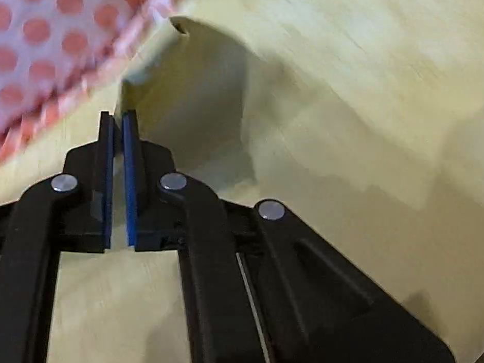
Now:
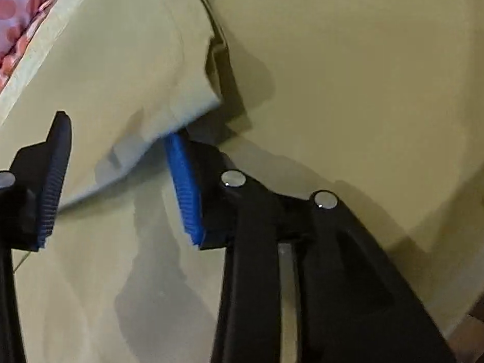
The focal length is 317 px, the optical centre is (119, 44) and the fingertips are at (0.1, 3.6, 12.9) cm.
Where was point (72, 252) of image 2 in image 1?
out of view
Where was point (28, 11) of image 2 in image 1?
[66, 78]
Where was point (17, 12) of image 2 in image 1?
[55, 77]
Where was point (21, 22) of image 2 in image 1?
[55, 87]
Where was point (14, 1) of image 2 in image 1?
[55, 65]
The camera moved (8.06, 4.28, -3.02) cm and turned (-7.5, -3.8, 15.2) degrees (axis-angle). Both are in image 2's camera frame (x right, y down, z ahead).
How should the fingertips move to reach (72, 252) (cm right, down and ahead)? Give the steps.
Match in image 1: out of view, so can't triangulate
Depth ≈ 13.5 cm
Right of the camera ≈ -2.4 cm
Down from the camera ≈ 10.6 cm
Offset = (right, down, depth) − fingertips = (-2.4, 10.6, 13.5) − (0.1, 3.6, 12.9) = (-2.5, 7.0, 0.6) cm
If I closed now, would that point be between the fingertips? no
